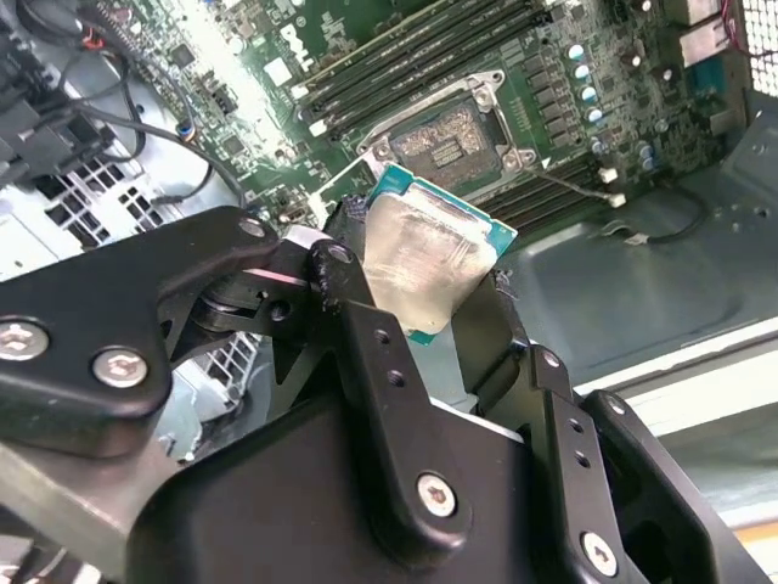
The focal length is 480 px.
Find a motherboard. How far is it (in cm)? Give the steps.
Pixel: (506, 102)
Edges: (196, 117), (726, 117)
Size in the image = 726 - 196 = 530 px
Real size ≈ 32.2 cm
Distance = focal length · real size / size in the image = 480 · 32.2 / 530 = 29.2 cm
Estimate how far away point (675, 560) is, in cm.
8.4
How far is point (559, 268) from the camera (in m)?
0.326
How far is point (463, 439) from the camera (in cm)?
8.4
